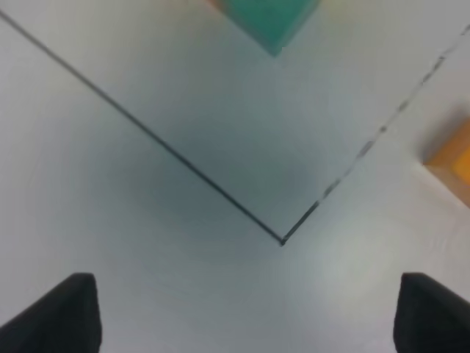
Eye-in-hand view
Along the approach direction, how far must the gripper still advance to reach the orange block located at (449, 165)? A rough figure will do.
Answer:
about 0.14 meters
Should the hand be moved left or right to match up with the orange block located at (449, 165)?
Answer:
right
